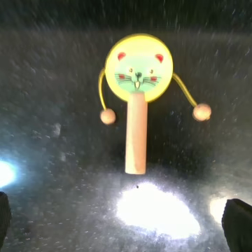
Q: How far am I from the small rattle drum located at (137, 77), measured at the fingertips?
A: around 9.6 centimeters
